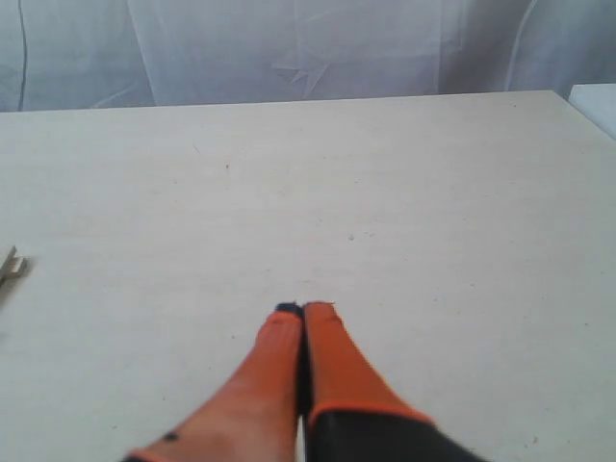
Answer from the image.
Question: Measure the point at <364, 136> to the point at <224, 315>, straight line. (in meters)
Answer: Around 0.303 meters, point to point.

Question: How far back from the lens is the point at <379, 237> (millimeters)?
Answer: Maybe 415 millimeters.

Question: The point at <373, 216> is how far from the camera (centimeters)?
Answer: The camera is 43.9 centimeters from the point at <373, 216>.

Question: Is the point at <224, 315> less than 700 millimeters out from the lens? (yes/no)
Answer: Yes

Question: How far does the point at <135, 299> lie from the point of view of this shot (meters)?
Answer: I'd estimate 0.367 meters.

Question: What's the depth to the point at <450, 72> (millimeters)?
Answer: About 732 millimeters.

